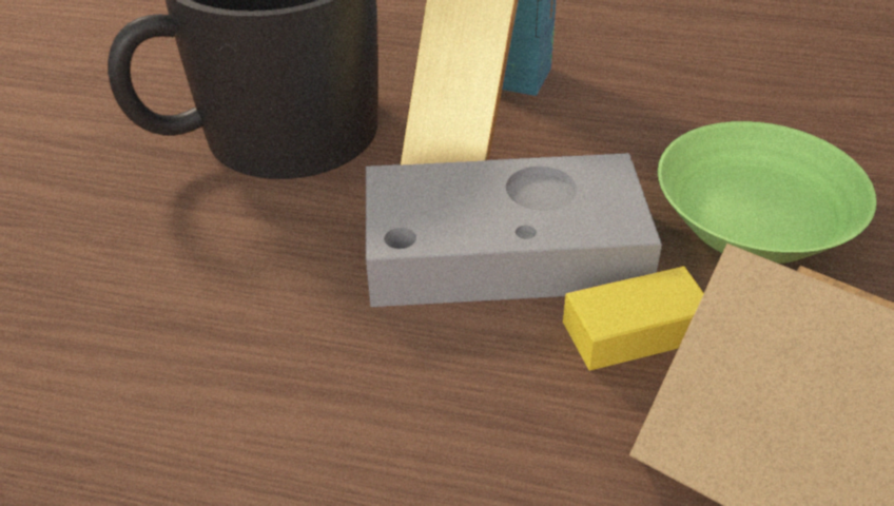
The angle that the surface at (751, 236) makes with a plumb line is 90 deg.
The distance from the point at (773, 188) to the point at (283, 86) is 9.0 inches.
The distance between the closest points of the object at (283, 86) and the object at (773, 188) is 5.5 inches.
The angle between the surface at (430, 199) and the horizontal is 0 deg.
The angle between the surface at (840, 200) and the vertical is 37 deg.
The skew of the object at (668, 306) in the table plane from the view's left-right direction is 17 deg.
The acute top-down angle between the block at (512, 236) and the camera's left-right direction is 4 deg.
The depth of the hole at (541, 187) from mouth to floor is 0.2 inches.
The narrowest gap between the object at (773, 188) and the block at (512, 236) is 0.4 inches.
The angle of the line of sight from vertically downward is 48 deg.
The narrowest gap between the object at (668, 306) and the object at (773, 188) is 0.8 inches.
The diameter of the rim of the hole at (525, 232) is 0.3 inches.
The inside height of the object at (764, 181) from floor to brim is 0.6 inches.
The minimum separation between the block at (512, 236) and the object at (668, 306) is 0.2 inches.
